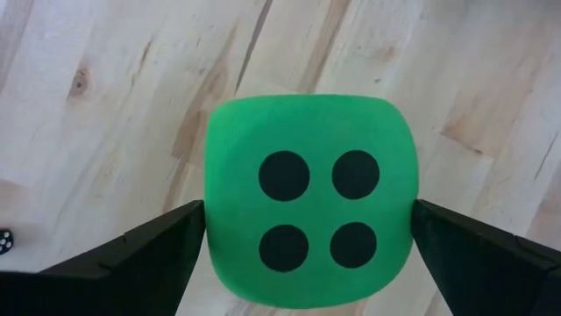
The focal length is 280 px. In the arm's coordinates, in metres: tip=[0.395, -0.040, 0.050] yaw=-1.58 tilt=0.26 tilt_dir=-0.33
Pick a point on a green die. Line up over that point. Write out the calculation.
Green die: at (312, 176)
Spot straight below the gripper: (309, 209)
Gap right in the picture ≈ -0.001 m
Gap up in the picture ≈ 0.014 m
Picture right, in the arm's axes = (cos(yaw), sin(yaw)) = (cos(-1.58), sin(-1.58)) = (-0.009, -1.000)
Picture up, in the arm's axes = (-sin(yaw), cos(yaw)) = (1.000, -0.009)
Move = gap right × picture right + gap up × picture up = -0.001 × (-0.009, -1.000) + 0.014 × (1.000, -0.009) = (0.014, 0.001) m
Target = tip + move = (0.395, -0.040) + (0.014, 0.001) = (0.409, -0.039) m
Distance to move = √(0.014² + 0.001²) = 0.014 m
Lined up before the move (within 0.02 m)? 0.014 < 0.02, so yes
